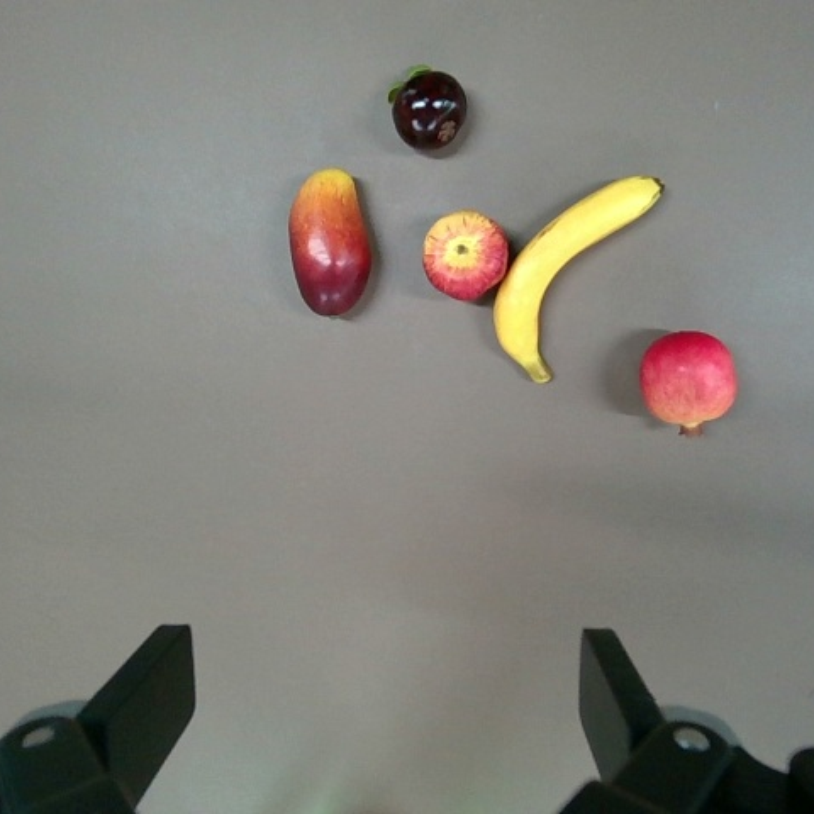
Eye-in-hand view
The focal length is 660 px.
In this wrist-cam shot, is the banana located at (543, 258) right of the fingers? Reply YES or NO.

YES

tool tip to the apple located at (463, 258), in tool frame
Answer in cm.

The fingertips will meet the apple located at (463, 258) after a gripper-frame move of 3.8 cm right, 15.4 cm up and 37.4 cm forward.

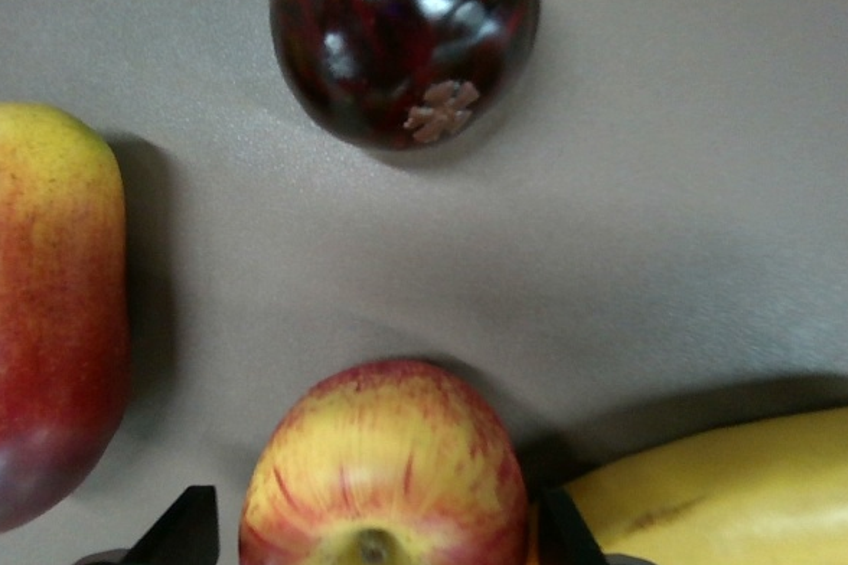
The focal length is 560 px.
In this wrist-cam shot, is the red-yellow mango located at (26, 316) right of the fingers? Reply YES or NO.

NO

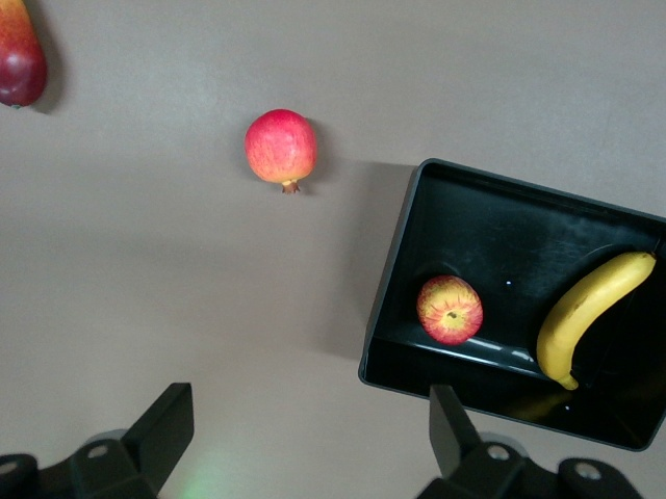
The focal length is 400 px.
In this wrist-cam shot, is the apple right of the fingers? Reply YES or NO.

YES

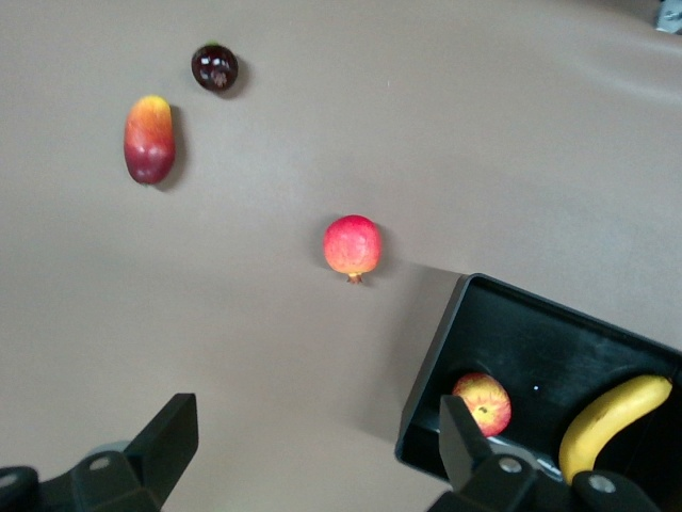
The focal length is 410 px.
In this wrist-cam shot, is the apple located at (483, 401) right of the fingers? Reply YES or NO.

YES

